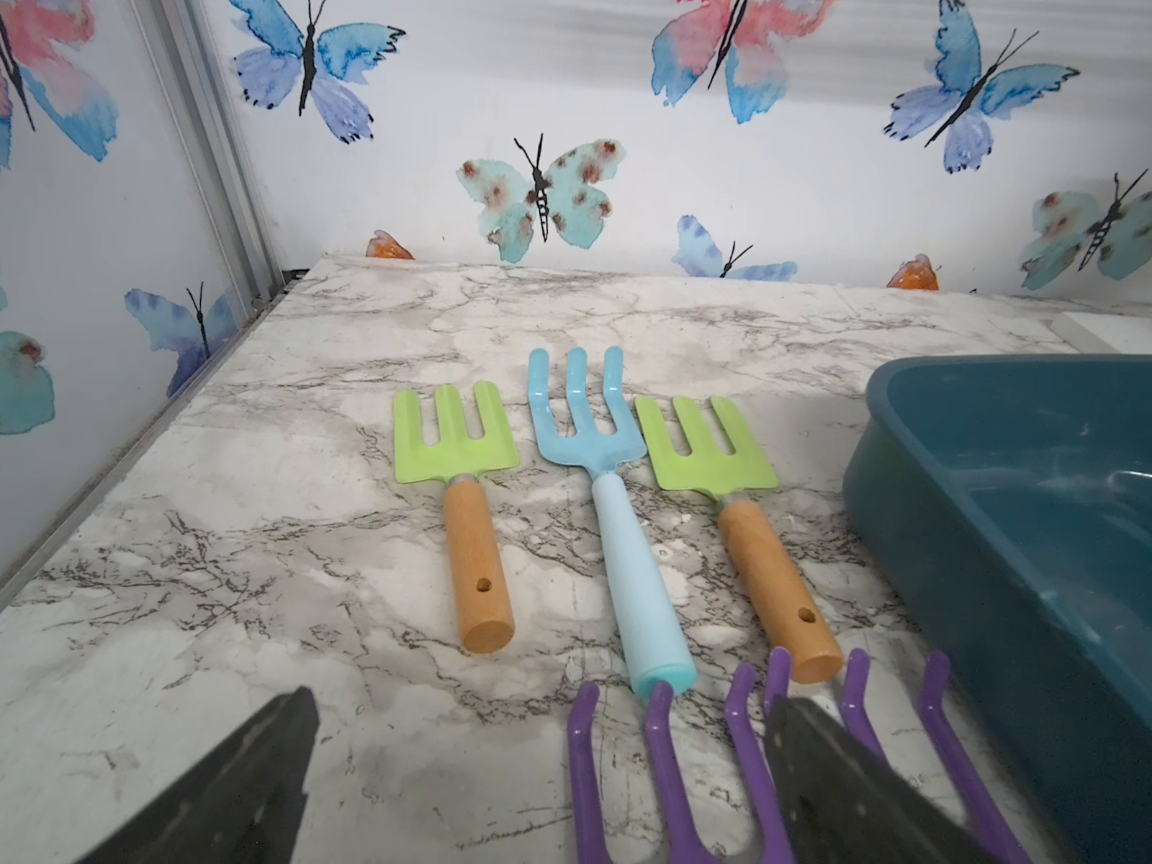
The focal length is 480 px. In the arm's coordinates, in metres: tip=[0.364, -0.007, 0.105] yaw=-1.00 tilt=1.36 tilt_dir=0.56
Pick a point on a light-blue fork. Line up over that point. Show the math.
Light-blue fork: at (658, 658)
Going straight down, the gripper lands at: (526, 853)
Offset right in the image ≈ 0.047 m
Offset up in the image ≈ 0.049 m
Image right, in the arm's axes = (cos(yaw), sin(yaw)) = (cos(-1.00), sin(-1.00)) = (0.540, -0.841)
Image up, in the arm's axes = (-sin(yaw), cos(yaw)) = (0.841, 0.540)
Move = offset right × image right + offset up × image up = 0.047 × (0.540, -0.841) + 0.049 × (0.841, 0.540) = (0.067, -0.013) m
New position = tip + move = (0.364, -0.007) + (0.067, -0.013) = (0.431, -0.020) m
Distance to move = √(0.067² + (-0.013)²) = 0.068 m
Lined up already (within 0.02 m)? 0.068 ≥ 0.02, so no
